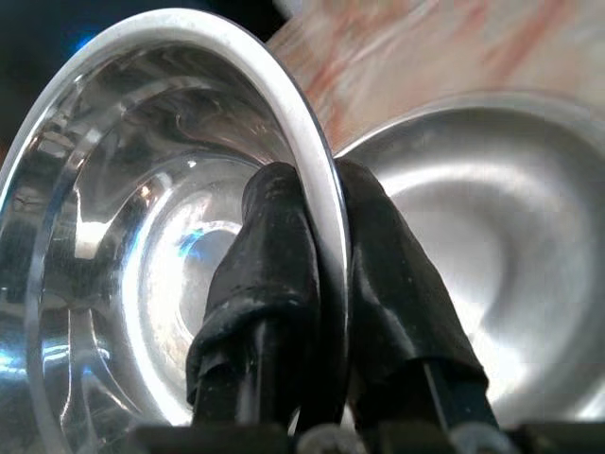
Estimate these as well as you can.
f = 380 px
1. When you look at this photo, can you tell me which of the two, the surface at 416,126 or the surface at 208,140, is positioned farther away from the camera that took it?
The surface at 416,126
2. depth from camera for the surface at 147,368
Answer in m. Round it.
About 0.14 m
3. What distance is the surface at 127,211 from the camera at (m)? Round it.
About 0.14 m
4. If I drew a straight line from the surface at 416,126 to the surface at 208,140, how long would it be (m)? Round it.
About 0.12 m
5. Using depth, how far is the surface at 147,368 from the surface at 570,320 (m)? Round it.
About 0.15 m
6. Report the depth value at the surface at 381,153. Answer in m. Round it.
About 0.22 m
